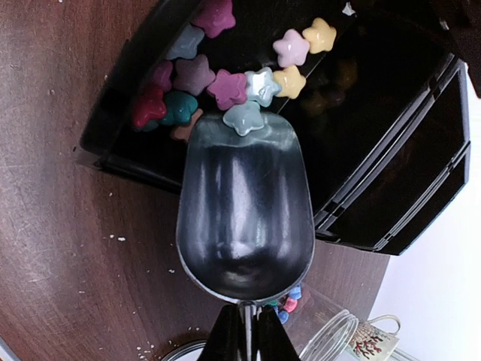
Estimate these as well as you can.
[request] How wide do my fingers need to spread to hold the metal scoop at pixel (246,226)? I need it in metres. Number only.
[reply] 0.057
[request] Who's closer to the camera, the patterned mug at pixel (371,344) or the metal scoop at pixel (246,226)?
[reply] metal scoop
